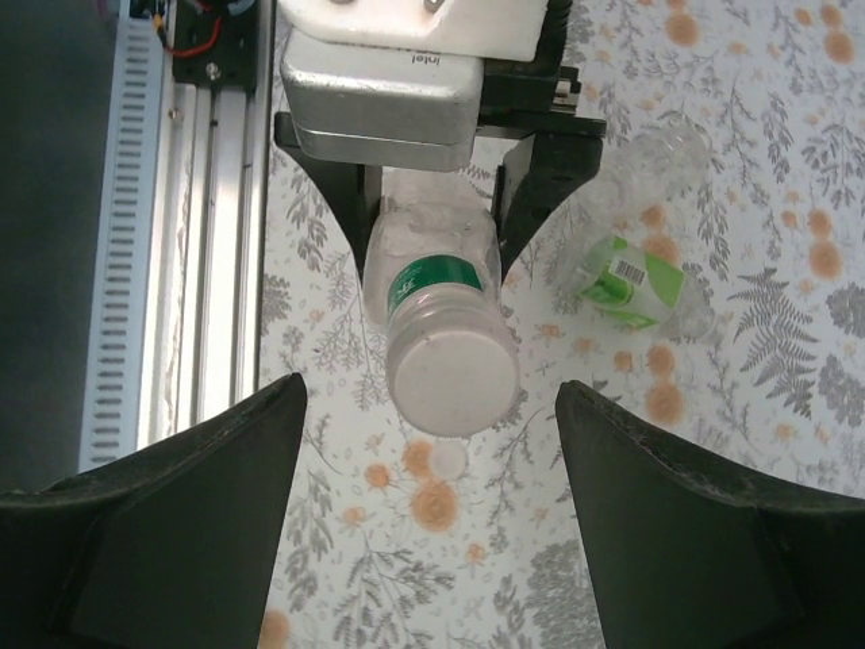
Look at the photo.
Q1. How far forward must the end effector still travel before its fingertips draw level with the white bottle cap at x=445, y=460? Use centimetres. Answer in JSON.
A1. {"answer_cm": 12}

